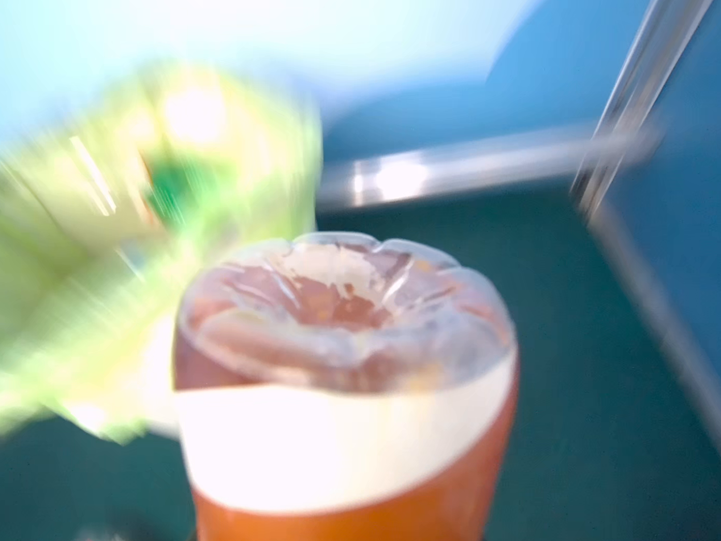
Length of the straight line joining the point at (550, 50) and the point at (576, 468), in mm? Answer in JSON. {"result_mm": 418}
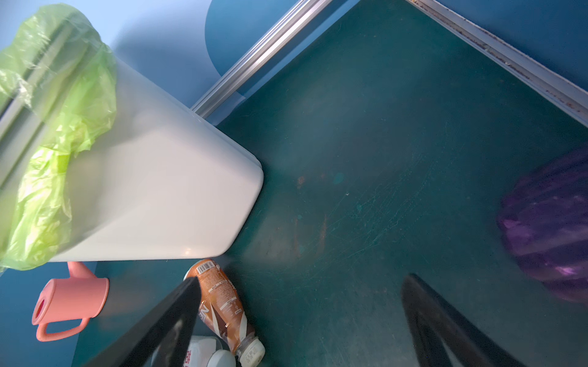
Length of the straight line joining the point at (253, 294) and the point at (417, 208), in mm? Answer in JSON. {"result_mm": 268}
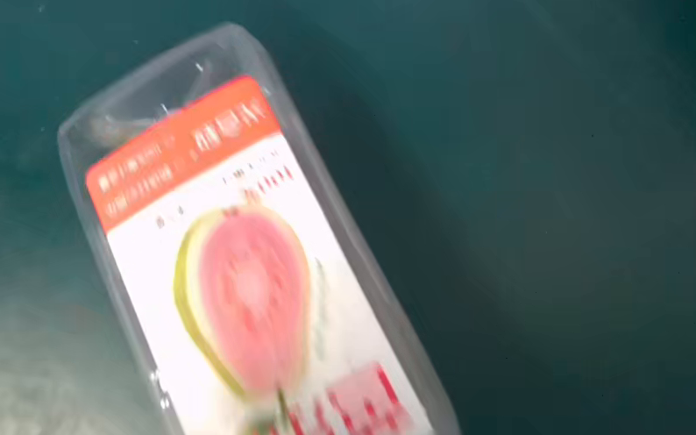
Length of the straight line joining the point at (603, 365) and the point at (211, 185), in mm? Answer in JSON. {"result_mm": 115}
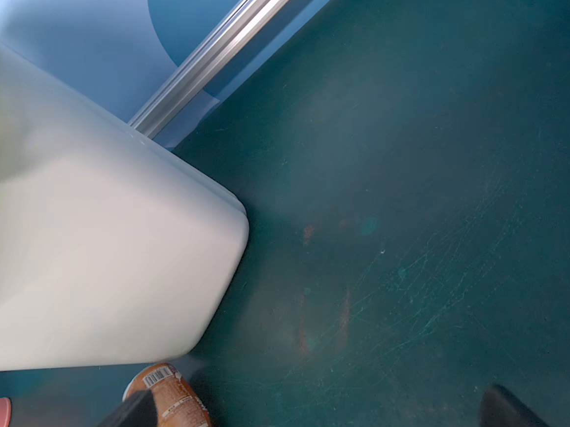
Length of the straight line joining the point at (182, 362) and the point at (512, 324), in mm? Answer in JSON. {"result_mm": 344}
